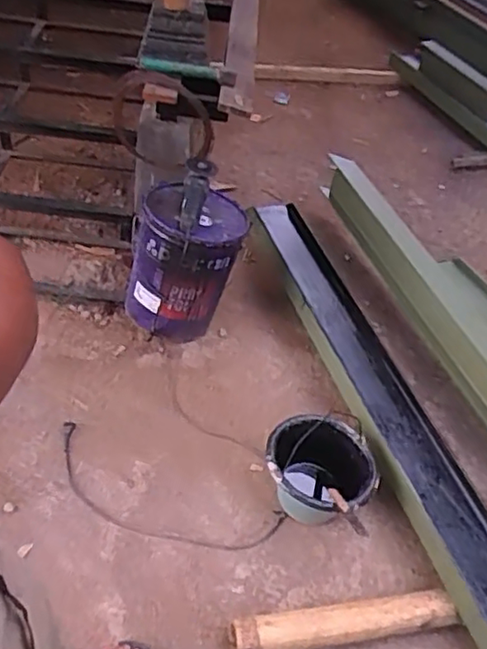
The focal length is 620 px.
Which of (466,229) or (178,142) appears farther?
(466,229)

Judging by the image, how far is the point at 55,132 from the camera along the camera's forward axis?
2.113 m

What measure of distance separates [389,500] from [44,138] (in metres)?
1.661

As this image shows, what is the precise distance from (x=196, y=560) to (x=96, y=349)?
662 millimetres

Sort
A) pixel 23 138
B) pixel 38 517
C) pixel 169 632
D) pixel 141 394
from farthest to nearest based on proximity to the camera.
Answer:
1. pixel 23 138
2. pixel 141 394
3. pixel 38 517
4. pixel 169 632

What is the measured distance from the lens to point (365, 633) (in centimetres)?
126.8

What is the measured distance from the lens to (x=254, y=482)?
1.553m

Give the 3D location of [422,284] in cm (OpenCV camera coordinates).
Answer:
(54.8, -12.7, 195.8)

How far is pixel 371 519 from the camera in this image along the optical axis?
1.502 metres

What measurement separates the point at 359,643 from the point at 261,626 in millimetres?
218

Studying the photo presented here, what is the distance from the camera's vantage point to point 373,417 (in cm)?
157.7

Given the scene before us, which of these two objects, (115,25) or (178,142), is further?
(115,25)

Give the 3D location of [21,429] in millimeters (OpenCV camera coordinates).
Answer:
(-569, 268, 1558)

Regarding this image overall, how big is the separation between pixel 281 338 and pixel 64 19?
1503 mm

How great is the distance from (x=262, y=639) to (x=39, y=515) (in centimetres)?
56.7

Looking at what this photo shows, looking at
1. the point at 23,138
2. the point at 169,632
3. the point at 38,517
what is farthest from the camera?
the point at 23,138

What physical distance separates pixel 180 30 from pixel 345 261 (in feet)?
3.113

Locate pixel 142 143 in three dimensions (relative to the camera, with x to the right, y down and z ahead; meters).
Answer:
(-0.309, -0.550, 1.853)

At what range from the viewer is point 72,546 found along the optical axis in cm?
137.7

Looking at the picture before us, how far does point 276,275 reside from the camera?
1.966m

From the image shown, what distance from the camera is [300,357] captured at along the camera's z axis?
1.835m

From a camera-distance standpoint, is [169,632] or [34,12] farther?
[34,12]

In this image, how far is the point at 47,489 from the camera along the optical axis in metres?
1.456
